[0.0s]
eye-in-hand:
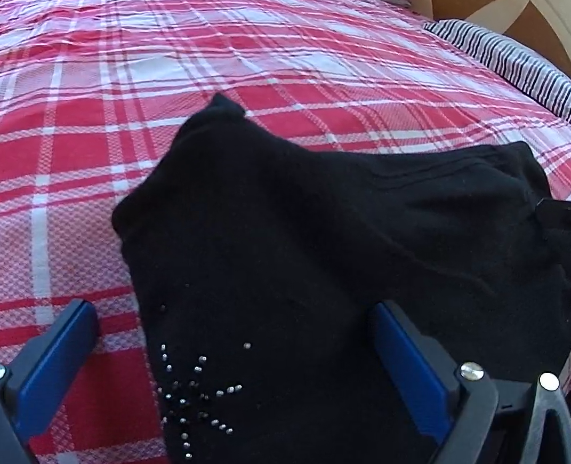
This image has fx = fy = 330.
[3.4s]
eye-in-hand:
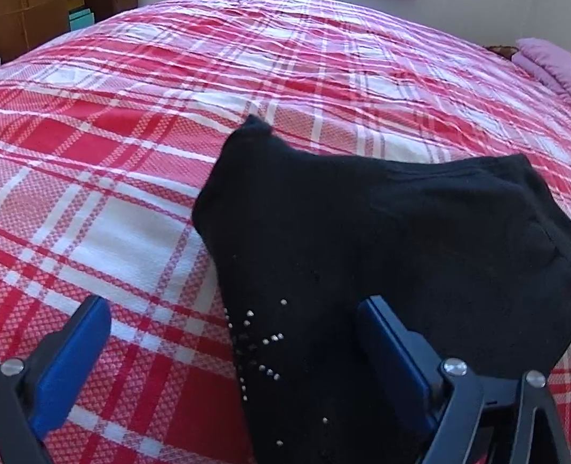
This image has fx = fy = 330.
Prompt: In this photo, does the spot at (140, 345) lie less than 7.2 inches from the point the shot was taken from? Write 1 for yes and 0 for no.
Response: 1

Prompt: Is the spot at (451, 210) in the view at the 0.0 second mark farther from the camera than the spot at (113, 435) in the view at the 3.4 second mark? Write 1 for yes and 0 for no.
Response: 1

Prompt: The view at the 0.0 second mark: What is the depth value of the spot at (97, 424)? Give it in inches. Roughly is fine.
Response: 3

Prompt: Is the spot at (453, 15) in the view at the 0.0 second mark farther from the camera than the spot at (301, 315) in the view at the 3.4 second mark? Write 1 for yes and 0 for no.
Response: 1

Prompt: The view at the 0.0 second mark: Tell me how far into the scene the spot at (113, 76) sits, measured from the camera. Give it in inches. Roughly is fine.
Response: 8

